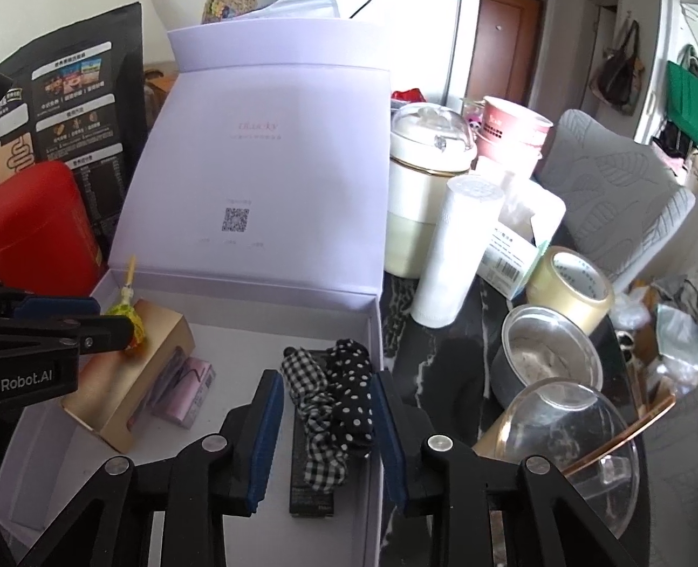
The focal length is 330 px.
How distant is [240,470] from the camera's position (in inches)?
2.68

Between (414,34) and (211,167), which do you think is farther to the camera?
(414,34)

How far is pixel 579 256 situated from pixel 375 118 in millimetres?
282

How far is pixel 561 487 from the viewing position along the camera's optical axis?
0.06m

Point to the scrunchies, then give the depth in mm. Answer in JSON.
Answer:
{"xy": [334, 399], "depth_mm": 176}

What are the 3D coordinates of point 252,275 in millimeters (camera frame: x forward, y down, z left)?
(226, -6, 67)

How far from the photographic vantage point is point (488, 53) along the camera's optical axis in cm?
261.7

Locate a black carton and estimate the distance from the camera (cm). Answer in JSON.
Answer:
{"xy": [310, 495], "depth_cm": 15.7}

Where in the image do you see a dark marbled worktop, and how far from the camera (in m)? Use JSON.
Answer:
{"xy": [434, 355], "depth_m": 0.269}

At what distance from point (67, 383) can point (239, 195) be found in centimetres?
19.0

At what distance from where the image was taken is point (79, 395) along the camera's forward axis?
0.466ft

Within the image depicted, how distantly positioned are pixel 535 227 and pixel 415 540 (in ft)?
0.94

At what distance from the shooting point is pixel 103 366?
0.524 ft

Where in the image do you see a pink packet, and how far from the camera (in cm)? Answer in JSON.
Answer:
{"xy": [190, 390], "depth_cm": 19.9}

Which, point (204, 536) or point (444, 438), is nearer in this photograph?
point (204, 536)

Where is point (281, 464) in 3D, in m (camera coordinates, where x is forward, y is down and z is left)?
(0.186, 0.116, 0.041)

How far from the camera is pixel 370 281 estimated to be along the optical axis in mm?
230

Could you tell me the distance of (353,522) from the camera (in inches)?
6.38

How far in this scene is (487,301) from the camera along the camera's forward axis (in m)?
0.33

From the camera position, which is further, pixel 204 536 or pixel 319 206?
pixel 319 206

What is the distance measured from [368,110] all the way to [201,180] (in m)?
0.15
